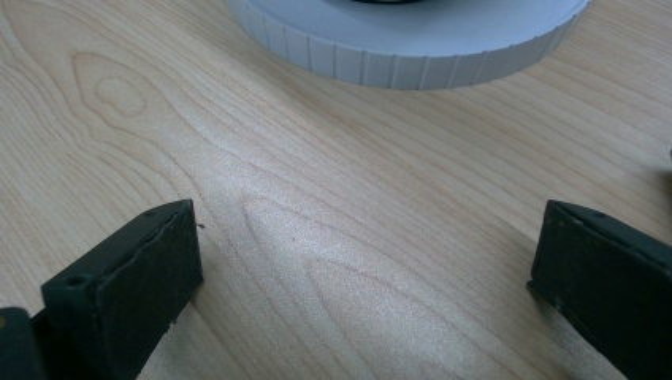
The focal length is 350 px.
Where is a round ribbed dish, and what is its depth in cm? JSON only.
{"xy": [412, 40], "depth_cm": 11.8}
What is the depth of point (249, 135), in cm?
11.7
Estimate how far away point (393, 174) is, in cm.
11.0
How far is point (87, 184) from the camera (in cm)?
10.9
